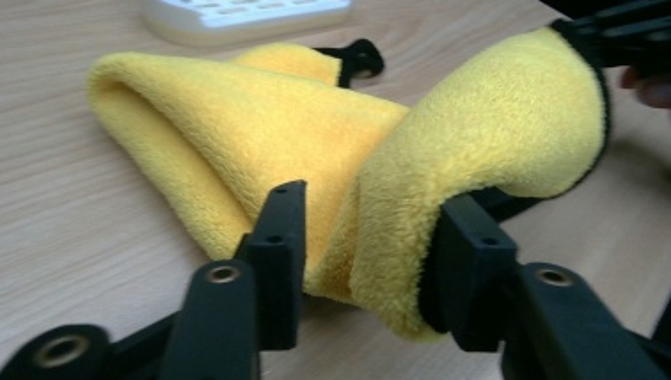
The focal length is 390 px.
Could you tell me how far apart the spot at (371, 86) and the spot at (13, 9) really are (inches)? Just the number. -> 8.7
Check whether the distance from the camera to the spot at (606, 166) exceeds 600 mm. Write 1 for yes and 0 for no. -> 0
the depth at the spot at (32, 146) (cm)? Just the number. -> 16.6
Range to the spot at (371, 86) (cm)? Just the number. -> 26.4
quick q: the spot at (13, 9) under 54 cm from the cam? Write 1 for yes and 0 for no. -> 1
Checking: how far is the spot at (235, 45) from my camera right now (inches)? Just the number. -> 10.0
